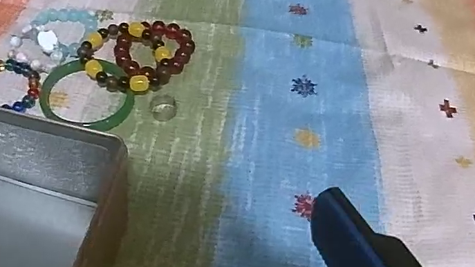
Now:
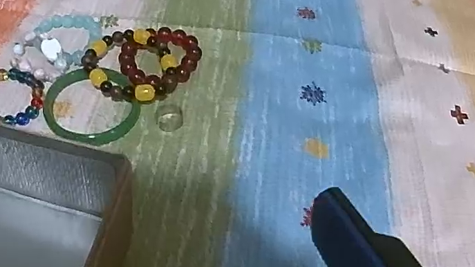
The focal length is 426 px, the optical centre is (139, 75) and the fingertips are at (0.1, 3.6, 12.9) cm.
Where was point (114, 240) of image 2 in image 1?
[109, 224]
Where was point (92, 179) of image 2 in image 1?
[88, 165]
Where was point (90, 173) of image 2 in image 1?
[86, 158]
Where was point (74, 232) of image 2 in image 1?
[70, 217]
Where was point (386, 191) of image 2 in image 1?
[376, 182]
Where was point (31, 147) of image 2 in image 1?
[28, 132]
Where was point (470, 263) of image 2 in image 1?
[458, 252]
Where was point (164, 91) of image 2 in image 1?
[158, 82]
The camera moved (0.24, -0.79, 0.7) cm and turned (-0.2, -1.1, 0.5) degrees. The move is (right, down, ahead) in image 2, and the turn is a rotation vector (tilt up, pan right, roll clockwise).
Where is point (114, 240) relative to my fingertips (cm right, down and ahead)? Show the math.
Same point in image 1: (109, 224)
Lens distortion: too large to triangulate
Depth ≈ 19.1 cm
Right of the camera ≈ -1.2 cm
Down from the camera ≈ 7.8 cm
Offset = (right, down, depth) - fingertips = (-1.2, 7.8, 19.1) - (0.1, 3.6, 12.9) = (-1.3, 4.2, 6.2) cm
Between the fingers? no
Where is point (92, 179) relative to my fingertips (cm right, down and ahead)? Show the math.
Same point in image 1: (88, 165)
Lens distortion: too large to triangulate
Depth ≈ 22.3 cm
Right of the camera ≈ -2.6 cm
Down from the camera ≈ 5.6 cm
Offset = (right, down, depth) - fingertips = (-2.6, 5.6, 22.3) - (0.1, 3.6, 12.9) = (-2.7, 2.0, 9.4) cm
Between the fingers? no
